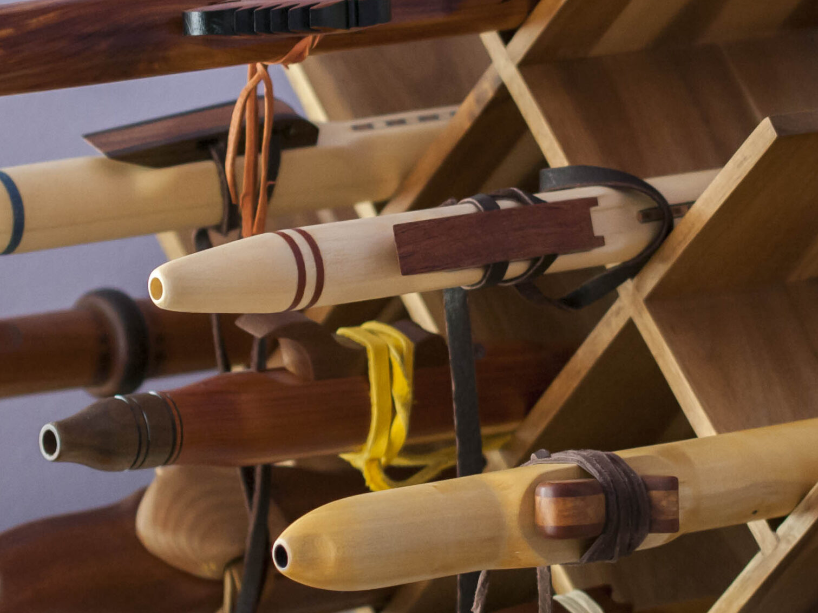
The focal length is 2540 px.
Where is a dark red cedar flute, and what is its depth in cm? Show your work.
Location: (286, 413)
Opposite edges: (41, 446), (553, 376)
Span in pixels = sqrt((553 - 41)^2 + (446 - 376)^2) = 517 px
Physical span: about 18.1 cm
Distance = focal length * physical span / span in pixels = 2540 * 18.1 / 517 = 88.9 cm
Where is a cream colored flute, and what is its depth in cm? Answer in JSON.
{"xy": [335, 160], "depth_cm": 96.4}
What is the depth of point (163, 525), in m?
0.978
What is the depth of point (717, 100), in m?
0.956
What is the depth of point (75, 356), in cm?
102.0
